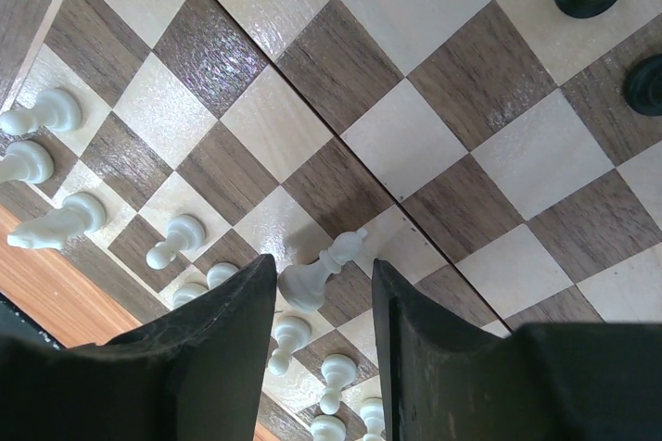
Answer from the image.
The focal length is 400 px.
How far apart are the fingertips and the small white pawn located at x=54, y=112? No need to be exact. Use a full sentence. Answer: Measured from the fingertips, the small white pawn located at x=54, y=112 is 11 cm away.
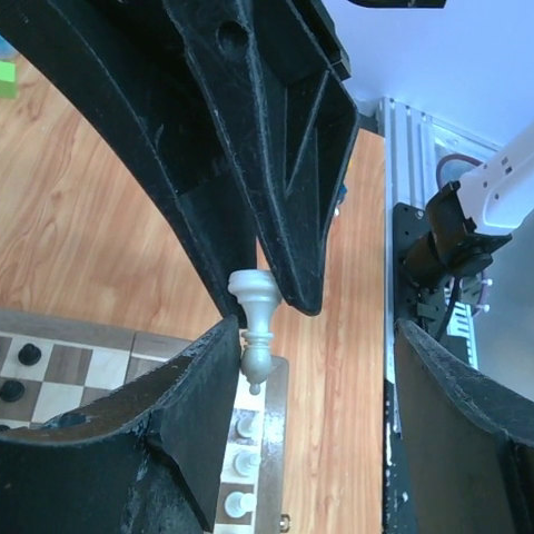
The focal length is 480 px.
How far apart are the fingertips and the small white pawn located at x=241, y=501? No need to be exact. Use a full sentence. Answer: Measured from the fingertips, the small white pawn located at x=241, y=501 is 30 cm away.
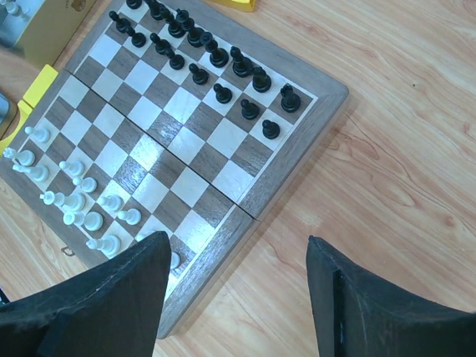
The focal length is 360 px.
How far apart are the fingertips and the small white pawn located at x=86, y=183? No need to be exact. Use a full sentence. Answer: Measured from the fingertips, the small white pawn located at x=86, y=183 is 28 cm away.
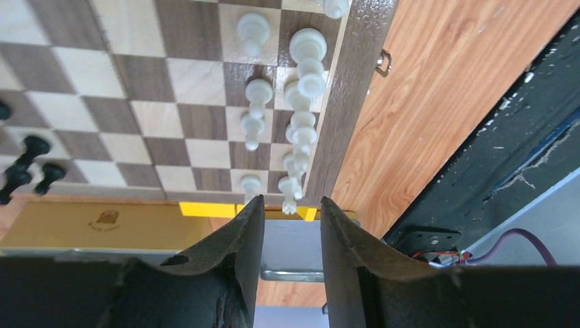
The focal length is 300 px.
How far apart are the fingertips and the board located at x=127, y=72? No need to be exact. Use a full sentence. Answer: Measured from the fingertips, the board located at x=127, y=72 is 12 cm away.
